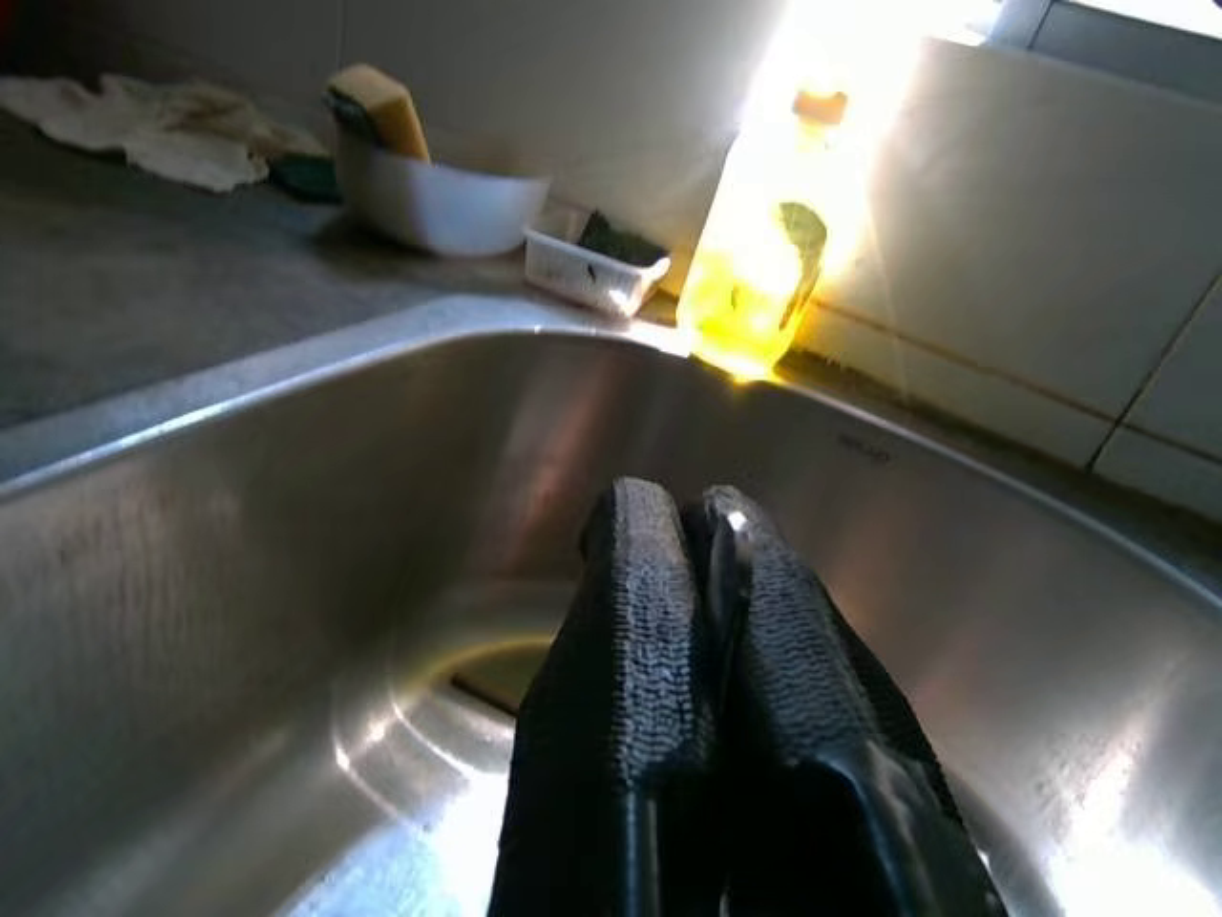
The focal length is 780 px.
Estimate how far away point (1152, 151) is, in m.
0.376
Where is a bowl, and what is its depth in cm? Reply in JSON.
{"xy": [440, 209], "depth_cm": 42.5}
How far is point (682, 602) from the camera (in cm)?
7.1
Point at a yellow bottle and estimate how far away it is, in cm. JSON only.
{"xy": [753, 276], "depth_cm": 41.4}
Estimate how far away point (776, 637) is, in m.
0.067
